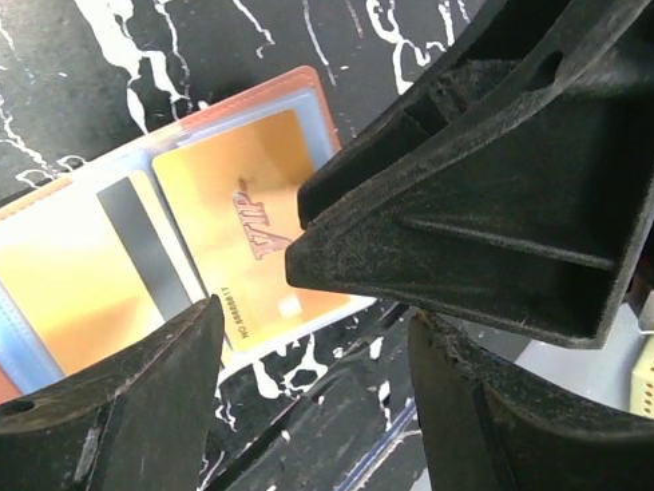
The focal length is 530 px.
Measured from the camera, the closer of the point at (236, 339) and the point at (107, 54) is the point at (107, 54).
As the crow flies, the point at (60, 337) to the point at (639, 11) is 16.9 centimetres.
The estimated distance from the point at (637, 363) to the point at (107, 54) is 73.7 centimetres.
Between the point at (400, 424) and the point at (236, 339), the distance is 15.8 centimetres.
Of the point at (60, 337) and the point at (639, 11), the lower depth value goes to the point at (639, 11).
